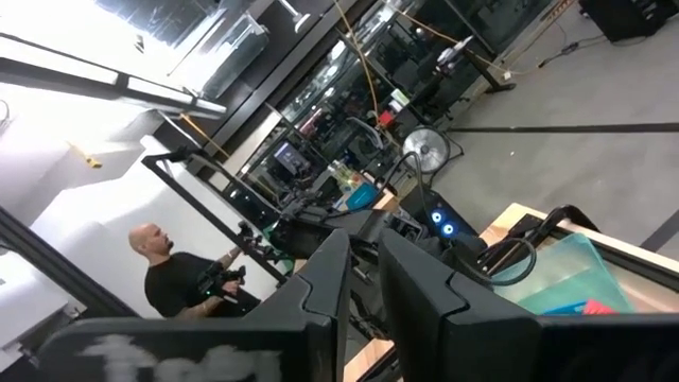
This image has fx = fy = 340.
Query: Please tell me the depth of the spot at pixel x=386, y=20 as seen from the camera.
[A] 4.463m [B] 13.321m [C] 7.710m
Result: [A] 4.463m
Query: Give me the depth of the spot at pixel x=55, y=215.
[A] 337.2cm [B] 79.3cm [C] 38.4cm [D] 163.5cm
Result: [A] 337.2cm
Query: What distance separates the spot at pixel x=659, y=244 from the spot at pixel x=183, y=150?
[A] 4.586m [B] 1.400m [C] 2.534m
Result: [C] 2.534m
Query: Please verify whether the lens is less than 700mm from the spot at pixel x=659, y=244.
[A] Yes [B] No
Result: [B] No
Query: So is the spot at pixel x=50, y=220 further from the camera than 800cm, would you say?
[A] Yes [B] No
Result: [B] No
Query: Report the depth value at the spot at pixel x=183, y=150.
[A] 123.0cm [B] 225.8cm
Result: [B] 225.8cm
